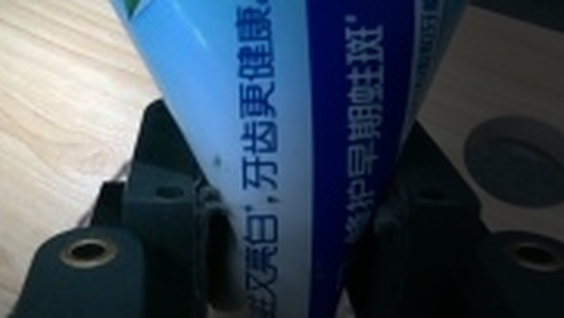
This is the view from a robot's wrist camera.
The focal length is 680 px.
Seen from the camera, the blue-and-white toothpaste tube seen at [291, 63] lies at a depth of 7.3 cm.
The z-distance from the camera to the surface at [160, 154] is 8.6 cm.
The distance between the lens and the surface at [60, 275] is 6.8 cm.
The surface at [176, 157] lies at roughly 8.5 cm from the camera.
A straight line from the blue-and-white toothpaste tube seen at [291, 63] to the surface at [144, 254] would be 2.6 cm long.
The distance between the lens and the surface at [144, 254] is 7.3 cm.
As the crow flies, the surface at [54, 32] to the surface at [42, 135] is 7.2 cm.
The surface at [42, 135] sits 32.2 cm from the camera.
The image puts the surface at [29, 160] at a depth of 31.3 cm.
